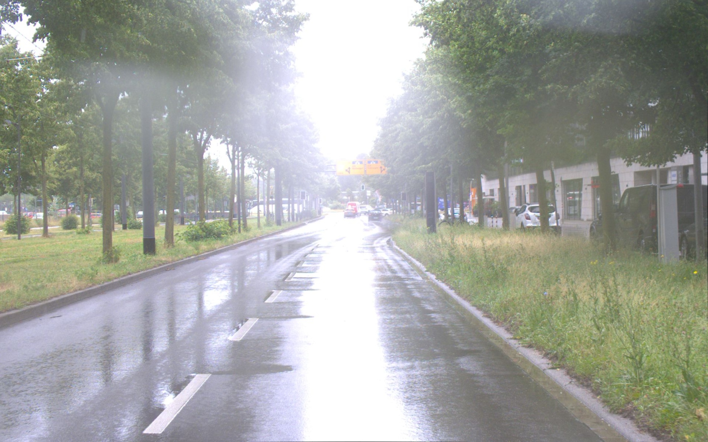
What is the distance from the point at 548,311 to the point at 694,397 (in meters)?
5.67

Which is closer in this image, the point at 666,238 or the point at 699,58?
the point at 699,58

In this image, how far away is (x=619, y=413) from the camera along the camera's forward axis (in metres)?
8.91

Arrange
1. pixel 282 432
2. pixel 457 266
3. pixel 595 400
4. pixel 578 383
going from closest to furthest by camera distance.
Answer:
1. pixel 282 432
2. pixel 595 400
3. pixel 578 383
4. pixel 457 266

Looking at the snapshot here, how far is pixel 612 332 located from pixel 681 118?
39.9ft

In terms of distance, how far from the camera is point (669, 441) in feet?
25.2

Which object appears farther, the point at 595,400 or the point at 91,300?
the point at 91,300

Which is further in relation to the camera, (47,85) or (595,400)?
(47,85)

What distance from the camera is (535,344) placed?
13.2 meters

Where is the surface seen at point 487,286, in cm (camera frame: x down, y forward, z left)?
(116, 2110, -227)

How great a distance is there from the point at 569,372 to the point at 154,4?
1108 cm

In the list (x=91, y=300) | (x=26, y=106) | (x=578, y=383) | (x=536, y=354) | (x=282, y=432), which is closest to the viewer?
(x=282, y=432)

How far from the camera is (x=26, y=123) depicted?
6485 cm

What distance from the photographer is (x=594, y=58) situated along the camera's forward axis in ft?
69.2

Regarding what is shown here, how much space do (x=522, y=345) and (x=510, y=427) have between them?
5.15 m

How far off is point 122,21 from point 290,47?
18569 mm

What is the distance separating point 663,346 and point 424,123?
47.2 metres

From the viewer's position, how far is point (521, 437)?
835cm

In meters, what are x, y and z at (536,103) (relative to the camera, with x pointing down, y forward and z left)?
(-2.94, 33.07, -4.83)

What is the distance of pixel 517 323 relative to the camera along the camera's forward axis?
15.7 metres

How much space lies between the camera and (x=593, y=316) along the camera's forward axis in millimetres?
13092

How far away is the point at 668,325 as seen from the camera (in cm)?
1154

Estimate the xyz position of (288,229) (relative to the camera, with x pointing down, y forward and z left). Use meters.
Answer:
(0.75, 75.98, 3.80)
